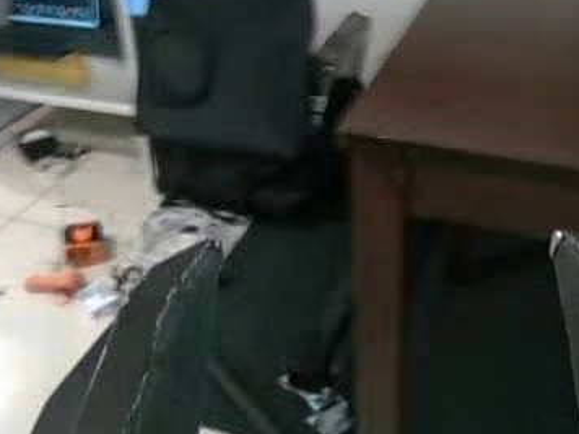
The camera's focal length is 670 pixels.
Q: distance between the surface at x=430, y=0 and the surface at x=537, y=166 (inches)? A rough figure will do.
approximately 15 in
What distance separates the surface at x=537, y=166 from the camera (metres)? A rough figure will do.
approximately 0.45 m
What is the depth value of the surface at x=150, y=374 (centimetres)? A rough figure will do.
approximately 8 cm
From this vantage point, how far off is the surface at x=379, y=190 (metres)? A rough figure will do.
approximately 0.51 m
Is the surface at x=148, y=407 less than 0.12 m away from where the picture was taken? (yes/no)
yes
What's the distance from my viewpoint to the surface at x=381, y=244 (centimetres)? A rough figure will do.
approximately 53 cm
